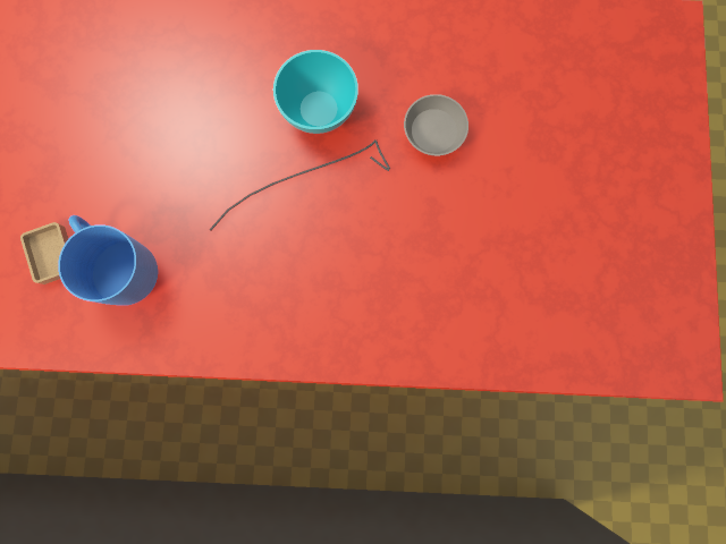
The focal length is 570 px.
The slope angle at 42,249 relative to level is 0 degrees.
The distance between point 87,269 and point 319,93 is 38.0 centimetres.
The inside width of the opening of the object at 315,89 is 10.0 centimetres.
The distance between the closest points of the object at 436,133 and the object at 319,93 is 6.7 centimetres.
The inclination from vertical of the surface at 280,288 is 90 degrees.
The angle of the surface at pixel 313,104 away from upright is 90 degrees.
